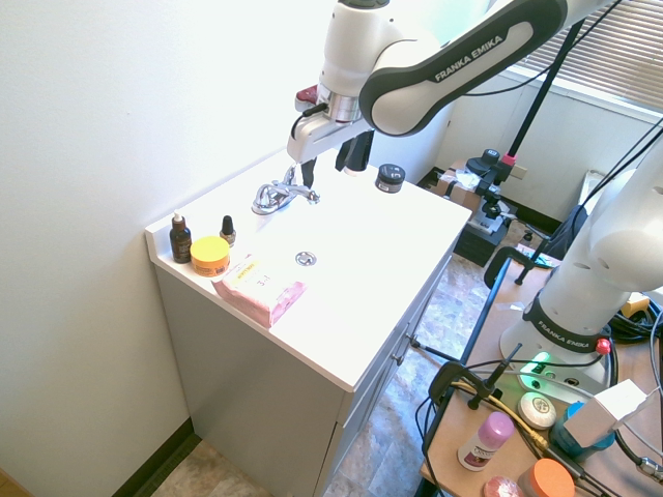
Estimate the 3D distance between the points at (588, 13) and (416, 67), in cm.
19.3
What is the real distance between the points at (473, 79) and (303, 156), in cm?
29.6
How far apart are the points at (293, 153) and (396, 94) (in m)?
0.23
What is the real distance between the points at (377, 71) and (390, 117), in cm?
6.0
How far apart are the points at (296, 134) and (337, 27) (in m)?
0.16
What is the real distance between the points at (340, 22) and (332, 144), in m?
0.21
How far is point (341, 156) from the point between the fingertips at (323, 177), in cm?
5.4
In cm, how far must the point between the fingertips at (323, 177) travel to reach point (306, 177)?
5.8
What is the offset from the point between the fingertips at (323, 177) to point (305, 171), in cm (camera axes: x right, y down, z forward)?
-3.4, -0.1, -6.0
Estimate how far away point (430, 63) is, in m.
0.49
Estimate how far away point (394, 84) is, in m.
0.52
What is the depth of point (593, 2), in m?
0.45
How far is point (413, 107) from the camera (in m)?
0.53
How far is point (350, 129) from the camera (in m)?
0.74
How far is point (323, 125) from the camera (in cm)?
66.7
